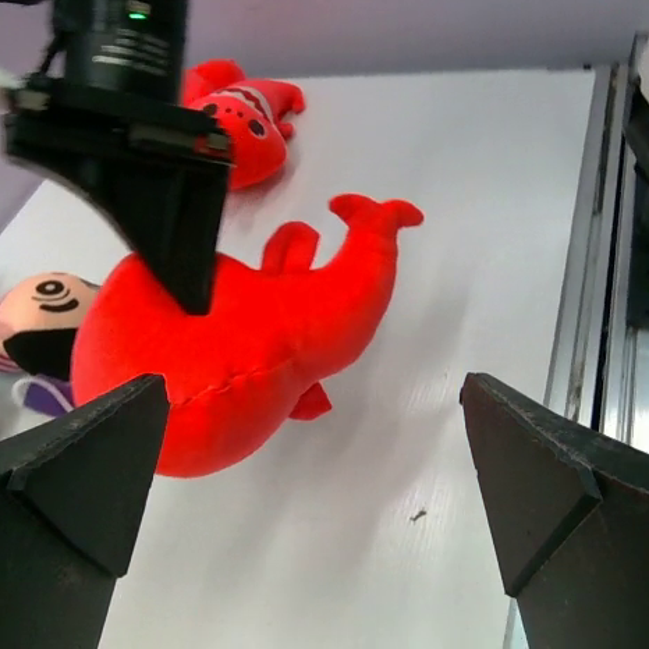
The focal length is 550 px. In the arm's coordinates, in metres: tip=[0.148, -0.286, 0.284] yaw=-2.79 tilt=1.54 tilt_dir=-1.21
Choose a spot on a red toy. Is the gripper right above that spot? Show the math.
Red toy: at (243, 366)
Spot straight below the gripper: (430, 586)
Gap right in the picture ≈ -0.065 m
Gap up in the picture ≈ 0.072 m
Picture right, in the arm's axes = (cos(yaw), sin(yaw)) = (cos(-2.79), sin(-2.79)) = (-0.939, -0.344)
Picture up, in the arm's axes = (-sin(yaw), cos(yaw)) = (0.344, -0.939)
Move = gap right × picture right + gap up × picture up = -0.065 × (-0.939, -0.344) + 0.072 × (0.344, -0.939) = (0.086, -0.045) m
New position = tip + move = (0.148, -0.286) + (0.086, -0.045) = (0.234, -0.331) m
Length of the move = √(0.086² + (-0.045)²) = 0.097 m
Lined up (within 0.02 m)? 0.097 ≥ 0.02, so no
